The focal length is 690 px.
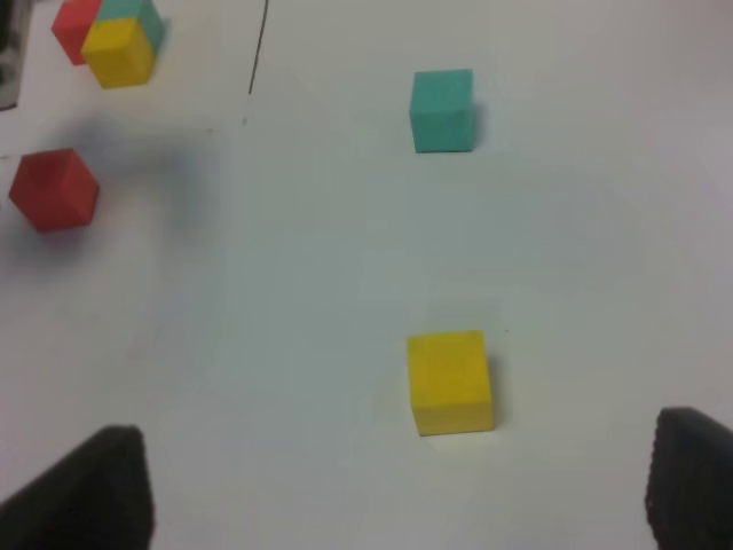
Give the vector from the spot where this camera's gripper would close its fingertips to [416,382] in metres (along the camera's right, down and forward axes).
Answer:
(0.022, 0.022, 0.232)

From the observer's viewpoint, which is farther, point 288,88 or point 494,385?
point 288,88

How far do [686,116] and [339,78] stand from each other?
0.867 feet

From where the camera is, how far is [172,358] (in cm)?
43.2

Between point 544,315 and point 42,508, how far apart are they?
35.1 cm

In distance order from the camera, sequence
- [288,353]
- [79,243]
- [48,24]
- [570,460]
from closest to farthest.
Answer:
1. [570,460]
2. [288,353]
3. [79,243]
4. [48,24]

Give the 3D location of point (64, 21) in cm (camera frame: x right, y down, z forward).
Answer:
(-26.5, -22.8, 61.7)

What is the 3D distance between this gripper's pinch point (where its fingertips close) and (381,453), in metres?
0.262

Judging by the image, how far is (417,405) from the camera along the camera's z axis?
1.135 ft

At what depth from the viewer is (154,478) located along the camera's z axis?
0.387 m

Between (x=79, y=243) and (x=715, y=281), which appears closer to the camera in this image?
(x=715, y=281)

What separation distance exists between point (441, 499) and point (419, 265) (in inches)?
5.95

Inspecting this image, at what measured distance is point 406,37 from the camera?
58.9 cm

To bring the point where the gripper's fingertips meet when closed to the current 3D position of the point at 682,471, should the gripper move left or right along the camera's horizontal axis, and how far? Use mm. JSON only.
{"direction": "right", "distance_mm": 45}

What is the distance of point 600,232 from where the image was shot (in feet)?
1.435

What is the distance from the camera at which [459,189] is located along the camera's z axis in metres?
0.477

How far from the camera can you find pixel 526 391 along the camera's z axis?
38.2cm

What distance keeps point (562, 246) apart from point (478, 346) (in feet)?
0.376

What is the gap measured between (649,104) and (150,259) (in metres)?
0.370

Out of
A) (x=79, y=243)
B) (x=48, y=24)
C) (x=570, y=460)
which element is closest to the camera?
(x=570, y=460)

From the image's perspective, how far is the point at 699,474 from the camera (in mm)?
103

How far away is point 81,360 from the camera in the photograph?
17.42 inches

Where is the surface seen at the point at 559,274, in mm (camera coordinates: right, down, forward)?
(119, -3, 423)

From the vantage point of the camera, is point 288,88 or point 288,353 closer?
point 288,353

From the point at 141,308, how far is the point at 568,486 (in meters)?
0.287

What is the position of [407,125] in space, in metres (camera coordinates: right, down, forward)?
(0.033, -0.117, 0.525)

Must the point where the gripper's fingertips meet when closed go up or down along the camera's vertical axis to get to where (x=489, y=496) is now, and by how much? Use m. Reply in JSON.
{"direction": "down", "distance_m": 0.079}
